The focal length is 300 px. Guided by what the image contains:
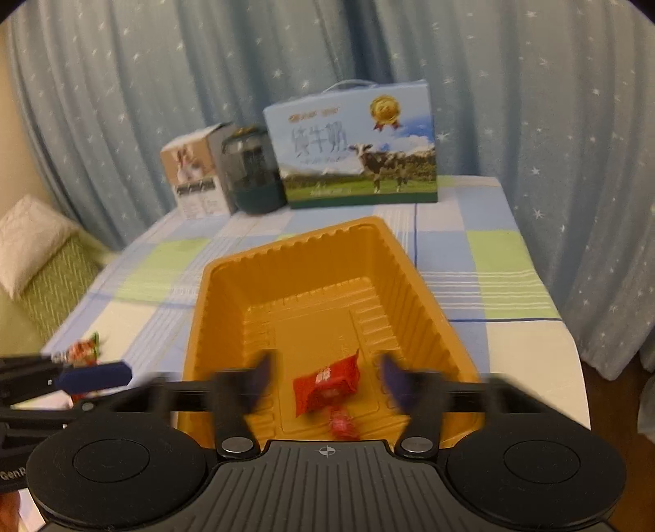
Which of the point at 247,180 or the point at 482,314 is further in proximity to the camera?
the point at 247,180

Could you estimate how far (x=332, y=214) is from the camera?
1.724 ft

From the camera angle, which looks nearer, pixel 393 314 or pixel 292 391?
pixel 292 391

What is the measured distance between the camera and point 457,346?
19.8 centimetres

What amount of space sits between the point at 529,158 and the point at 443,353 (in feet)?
2.005

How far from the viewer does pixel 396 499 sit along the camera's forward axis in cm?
4.2

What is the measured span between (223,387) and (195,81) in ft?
2.803

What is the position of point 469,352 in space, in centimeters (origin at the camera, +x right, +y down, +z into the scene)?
(13.6, 6.5, 26.3)

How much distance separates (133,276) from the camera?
52.0cm

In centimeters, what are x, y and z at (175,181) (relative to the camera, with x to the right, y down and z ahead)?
(-32.9, -22.6, 59.1)

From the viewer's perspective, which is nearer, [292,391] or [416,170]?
[292,391]

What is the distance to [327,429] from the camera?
9.28 inches

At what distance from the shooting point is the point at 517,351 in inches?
9.75

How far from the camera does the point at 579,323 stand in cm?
82.9

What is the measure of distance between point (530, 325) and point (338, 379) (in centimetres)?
20.5

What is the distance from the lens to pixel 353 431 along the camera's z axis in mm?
224

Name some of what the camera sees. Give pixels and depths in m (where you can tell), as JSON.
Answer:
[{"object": "dark green jar", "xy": [251, 170], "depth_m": 0.543}, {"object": "milk carton box", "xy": [356, 149], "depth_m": 0.467}, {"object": "small white box", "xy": [194, 175], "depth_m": 0.575}, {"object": "cushioned seat", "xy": [37, 262]}, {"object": "orange plastic tray", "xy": [310, 262], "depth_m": 0.358}]

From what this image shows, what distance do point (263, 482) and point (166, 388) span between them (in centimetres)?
4.9
